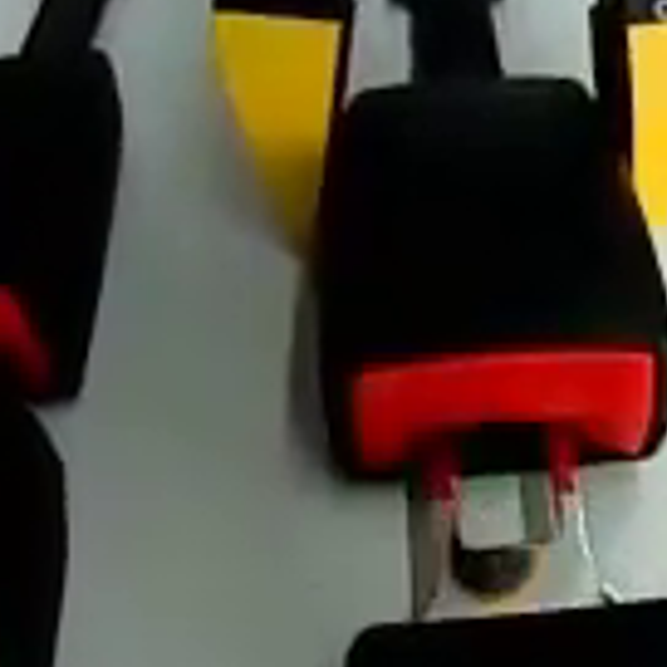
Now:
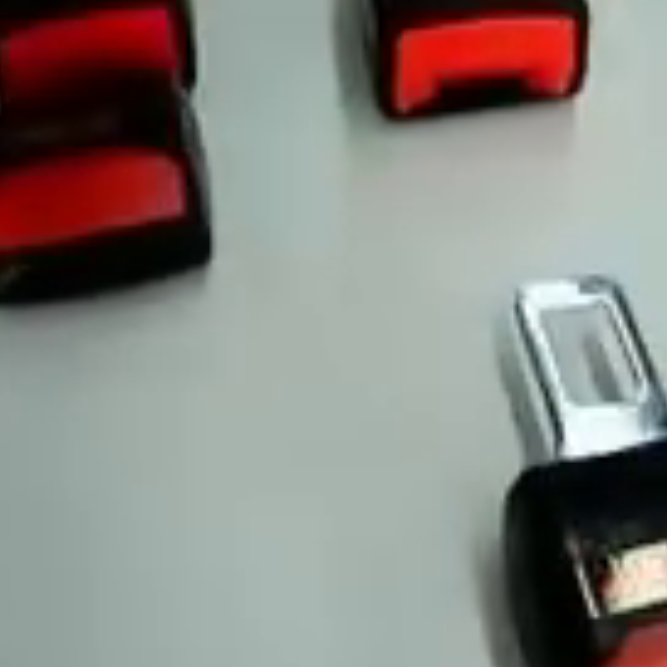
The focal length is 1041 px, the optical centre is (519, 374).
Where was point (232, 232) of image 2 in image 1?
[87, 659]
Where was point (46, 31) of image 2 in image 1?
out of view
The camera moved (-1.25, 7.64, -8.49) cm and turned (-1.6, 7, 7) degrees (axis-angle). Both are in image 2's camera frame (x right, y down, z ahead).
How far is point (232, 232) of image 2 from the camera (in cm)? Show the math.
Match in image 1: (87, 659)
Lens distortion: too large to triangulate
Estimated depth: about 21.6 cm
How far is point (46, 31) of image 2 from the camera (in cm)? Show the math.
Match in image 1: out of view, so can't triangulate
Estimated depth: about 21.1 cm
